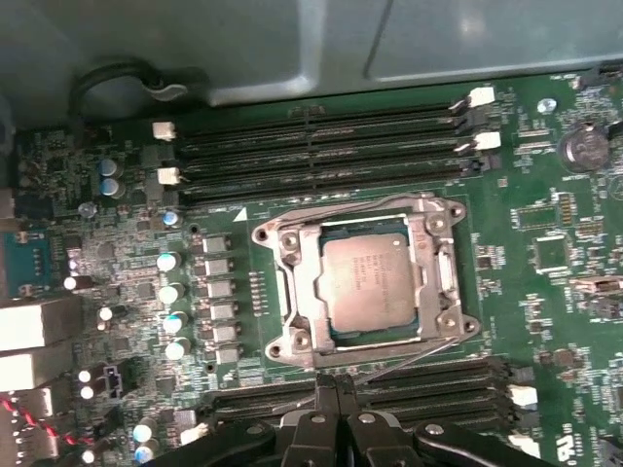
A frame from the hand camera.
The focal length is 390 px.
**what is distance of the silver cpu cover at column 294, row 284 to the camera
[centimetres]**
About 17.9cm from the camera.

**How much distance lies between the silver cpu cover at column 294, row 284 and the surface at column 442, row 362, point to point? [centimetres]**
About 8.0cm apart.

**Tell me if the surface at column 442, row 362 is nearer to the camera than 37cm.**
yep

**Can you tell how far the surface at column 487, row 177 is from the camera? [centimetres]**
Roughly 18.7cm.

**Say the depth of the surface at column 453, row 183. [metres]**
Somewhere near 0.187m.

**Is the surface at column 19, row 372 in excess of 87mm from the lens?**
yep

